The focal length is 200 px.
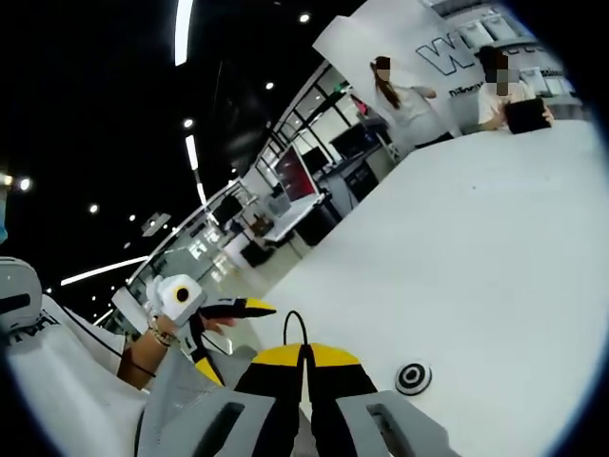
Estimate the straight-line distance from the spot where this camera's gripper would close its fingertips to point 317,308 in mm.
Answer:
295

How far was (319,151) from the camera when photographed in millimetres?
2804

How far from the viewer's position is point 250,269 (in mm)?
3948

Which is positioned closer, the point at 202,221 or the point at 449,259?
the point at 449,259

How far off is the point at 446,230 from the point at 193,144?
11.685 ft

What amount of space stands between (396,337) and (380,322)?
0.147 ft

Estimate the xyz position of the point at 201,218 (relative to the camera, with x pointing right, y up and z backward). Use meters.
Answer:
(-2.960, 0.750, -5.125)

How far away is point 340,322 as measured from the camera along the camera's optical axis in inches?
13.28

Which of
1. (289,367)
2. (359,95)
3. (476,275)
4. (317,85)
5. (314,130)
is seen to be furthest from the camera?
(314,130)

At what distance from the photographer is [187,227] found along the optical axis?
4.998 meters

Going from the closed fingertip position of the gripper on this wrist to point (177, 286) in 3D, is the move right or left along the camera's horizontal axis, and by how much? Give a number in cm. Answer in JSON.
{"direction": "left", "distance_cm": 19.3}

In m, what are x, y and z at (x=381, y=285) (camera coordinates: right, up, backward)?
(0.138, -0.074, -0.349)

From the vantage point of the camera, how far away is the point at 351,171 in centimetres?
214.5

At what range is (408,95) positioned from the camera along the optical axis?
999 millimetres

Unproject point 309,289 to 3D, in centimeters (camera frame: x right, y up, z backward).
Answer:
(0.9, -11.2, -49.5)

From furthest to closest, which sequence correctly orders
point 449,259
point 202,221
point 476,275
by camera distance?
1. point 202,221
2. point 449,259
3. point 476,275

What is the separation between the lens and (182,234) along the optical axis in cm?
495.7

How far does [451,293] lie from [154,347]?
509 mm

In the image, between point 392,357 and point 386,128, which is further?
point 386,128

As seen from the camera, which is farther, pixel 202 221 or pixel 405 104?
pixel 202 221

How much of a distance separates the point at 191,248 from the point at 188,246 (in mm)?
105

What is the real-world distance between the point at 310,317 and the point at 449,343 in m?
0.279

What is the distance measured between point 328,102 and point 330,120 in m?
0.390

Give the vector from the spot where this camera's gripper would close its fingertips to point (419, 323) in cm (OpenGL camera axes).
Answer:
(15.2, -4.6, -10.7)

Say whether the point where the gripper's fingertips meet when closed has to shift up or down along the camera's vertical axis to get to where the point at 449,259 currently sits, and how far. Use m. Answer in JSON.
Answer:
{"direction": "up", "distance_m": 0.037}

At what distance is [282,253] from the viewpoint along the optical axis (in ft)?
11.824

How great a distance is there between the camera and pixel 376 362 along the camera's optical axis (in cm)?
22.7
